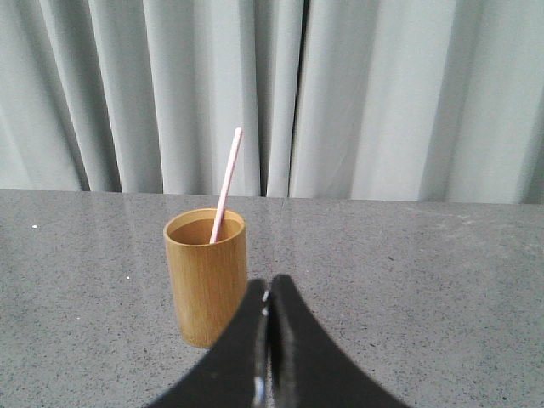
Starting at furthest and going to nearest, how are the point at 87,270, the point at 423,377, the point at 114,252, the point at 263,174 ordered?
the point at 263,174, the point at 114,252, the point at 87,270, the point at 423,377

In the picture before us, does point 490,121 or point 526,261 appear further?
point 490,121

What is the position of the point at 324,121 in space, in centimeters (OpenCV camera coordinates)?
(9.5, -12.6, 72.4)

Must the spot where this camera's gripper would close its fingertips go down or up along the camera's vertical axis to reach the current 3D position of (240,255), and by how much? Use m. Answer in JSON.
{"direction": "down", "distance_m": 0.030}

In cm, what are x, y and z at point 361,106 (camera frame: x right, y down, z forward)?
(16.3, -15.4, 74.1)

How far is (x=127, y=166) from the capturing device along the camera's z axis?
0.81 m

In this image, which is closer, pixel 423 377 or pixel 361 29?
pixel 423 377

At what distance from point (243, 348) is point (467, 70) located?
0.74m

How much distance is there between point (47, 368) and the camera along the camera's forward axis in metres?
0.43

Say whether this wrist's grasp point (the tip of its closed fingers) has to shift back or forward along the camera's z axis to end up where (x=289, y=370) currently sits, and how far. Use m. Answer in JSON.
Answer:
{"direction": "back", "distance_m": 0.035}

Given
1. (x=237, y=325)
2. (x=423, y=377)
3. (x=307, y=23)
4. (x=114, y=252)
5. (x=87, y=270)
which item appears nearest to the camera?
(x=237, y=325)

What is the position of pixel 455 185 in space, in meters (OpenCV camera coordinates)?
(0.345, -0.015, 0.782)

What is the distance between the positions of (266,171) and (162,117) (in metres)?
0.21

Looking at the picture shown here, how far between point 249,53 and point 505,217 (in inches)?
19.85

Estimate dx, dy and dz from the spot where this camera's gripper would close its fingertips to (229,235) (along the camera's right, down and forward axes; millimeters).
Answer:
(-46, 13, 344)

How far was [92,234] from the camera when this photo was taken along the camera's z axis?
2.205 feet

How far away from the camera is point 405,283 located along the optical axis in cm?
54.6

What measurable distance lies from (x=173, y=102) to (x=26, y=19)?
275mm

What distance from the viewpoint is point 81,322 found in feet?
1.60

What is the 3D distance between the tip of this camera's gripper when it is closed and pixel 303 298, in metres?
0.40

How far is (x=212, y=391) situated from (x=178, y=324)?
42.1 centimetres

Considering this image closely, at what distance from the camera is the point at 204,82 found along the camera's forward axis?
2.426 ft

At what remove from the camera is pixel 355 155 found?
0.78m

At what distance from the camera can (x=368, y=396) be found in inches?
2.47

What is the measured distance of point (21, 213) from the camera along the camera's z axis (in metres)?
0.74

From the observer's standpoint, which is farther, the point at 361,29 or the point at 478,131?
the point at 478,131

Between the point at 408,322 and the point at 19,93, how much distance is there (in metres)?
0.73
